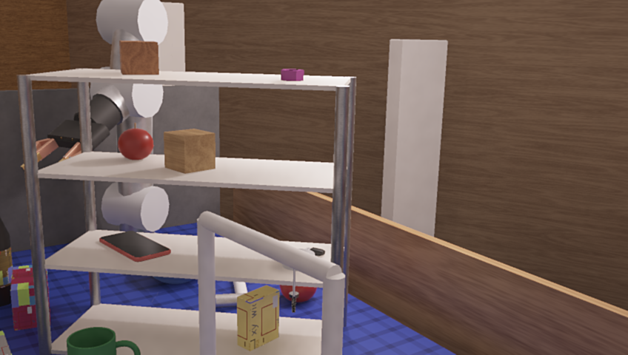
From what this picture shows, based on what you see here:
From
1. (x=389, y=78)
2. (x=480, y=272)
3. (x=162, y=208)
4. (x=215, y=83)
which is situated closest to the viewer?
(x=215, y=83)

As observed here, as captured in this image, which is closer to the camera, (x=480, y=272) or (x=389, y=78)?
(x=480, y=272)

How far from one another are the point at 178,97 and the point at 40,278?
31.28 inches

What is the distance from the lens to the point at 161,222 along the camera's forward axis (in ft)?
5.101

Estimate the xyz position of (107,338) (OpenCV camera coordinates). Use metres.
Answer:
(-0.329, 0.257, 1.005)

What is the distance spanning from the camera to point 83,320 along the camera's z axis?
46.93 inches

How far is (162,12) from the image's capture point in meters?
1.465

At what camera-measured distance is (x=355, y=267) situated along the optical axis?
56.42 inches

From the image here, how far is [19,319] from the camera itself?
45.64 inches

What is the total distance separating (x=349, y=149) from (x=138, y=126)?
1.937 ft

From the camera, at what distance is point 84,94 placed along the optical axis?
1.164 m

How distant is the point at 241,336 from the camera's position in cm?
110.2

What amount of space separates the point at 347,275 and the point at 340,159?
32.7 centimetres

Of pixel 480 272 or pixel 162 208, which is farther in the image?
pixel 162 208

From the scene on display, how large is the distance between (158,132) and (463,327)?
0.978 meters

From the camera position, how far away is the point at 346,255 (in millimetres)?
1174

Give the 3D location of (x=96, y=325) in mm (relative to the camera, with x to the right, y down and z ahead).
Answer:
(-405, 277, 1173)

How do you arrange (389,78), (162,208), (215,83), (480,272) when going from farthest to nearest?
(389,78)
(162,208)
(480,272)
(215,83)

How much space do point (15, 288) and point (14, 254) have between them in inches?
17.13

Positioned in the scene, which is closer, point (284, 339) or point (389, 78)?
point (284, 339)

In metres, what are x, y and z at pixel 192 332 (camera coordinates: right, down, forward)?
(-0.224, 0.285, 1.156)

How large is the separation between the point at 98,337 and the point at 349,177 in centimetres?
50.1

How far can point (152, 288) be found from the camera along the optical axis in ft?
4.485
